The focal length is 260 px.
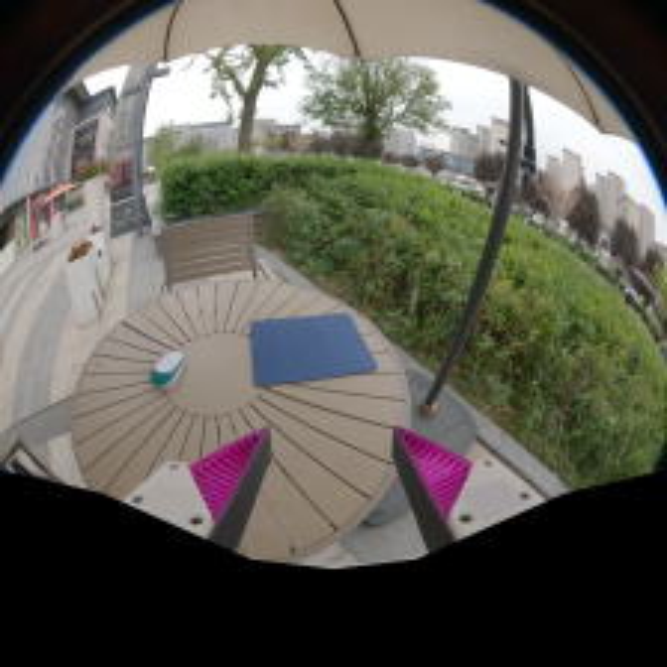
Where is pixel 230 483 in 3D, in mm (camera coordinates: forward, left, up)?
(93, 45, -66)

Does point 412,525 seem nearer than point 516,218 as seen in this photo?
Yes

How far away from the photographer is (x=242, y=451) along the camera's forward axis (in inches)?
4.79

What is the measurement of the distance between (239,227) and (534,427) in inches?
75.57

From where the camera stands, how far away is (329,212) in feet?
8.195

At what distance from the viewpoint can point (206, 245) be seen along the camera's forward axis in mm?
1085

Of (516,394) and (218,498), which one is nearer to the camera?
(218,498)

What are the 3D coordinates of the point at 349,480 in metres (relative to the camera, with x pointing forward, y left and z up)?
(0.343, -0.024, -0.221)

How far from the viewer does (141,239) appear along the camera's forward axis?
10.183 feet

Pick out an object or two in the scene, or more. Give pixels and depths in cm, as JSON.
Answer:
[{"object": "wooden chair", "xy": [209, 245], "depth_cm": 109.3}, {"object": "hedge", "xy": [448, 239], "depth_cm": 168.0}, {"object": "round slatted table", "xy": [180, 418], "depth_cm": 38.8}, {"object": "mouse", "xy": [168, 370], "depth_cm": 43.1}]

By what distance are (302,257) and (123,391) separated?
7.387ft

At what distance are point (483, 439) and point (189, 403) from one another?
1.417m

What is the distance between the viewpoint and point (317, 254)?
2.482 meters

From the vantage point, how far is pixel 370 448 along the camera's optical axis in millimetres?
392

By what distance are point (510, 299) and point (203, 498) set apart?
4.900 ft

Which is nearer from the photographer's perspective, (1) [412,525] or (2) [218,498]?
(2) [218,498]

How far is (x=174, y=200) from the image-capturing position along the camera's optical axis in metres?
2.511

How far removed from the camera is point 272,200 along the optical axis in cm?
268.3
